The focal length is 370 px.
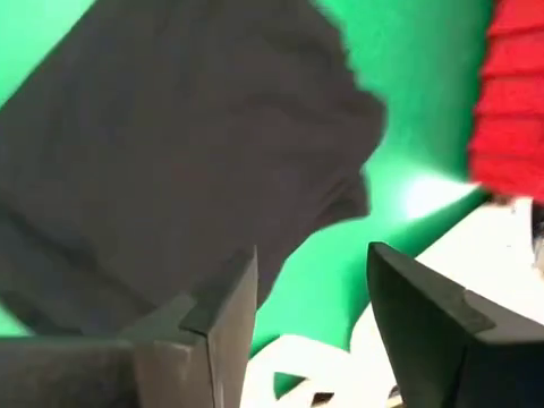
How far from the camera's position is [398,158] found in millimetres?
302

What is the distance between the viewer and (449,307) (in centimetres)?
6.7

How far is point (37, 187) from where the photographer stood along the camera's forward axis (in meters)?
0.175

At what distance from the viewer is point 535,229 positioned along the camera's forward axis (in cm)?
39.7

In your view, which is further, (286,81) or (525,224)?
(525,224)

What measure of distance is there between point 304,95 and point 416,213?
0.539 ft

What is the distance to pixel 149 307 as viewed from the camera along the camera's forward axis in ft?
0.695

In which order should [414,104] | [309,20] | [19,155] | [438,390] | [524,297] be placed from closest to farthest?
[438,390]
[19,155]
[309,20]
[414,104]
[524,297]

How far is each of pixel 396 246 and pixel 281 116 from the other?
16.9cm

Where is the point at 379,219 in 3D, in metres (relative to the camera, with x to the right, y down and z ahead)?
(0.090, 0.013, 0.306)

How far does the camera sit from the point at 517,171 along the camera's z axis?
0.993 feet

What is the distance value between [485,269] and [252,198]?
28.6 centimetres

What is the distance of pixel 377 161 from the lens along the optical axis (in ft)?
0.954

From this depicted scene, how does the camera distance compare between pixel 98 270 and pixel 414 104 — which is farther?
pixel 414 104

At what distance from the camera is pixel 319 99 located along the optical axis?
241mm

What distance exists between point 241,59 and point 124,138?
0.079 metres

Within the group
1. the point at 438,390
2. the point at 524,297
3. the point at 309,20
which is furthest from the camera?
the point at 524,297

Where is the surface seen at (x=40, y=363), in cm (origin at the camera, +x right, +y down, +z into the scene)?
(-2.2, 1.5, 3.4)

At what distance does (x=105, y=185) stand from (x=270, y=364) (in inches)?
6.64

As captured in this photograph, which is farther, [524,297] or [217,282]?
[524,297]

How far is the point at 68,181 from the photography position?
0.180 metres

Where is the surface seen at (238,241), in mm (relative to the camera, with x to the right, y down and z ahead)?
(-21, 24, 233)

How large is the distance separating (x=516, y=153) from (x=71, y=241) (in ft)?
1.084
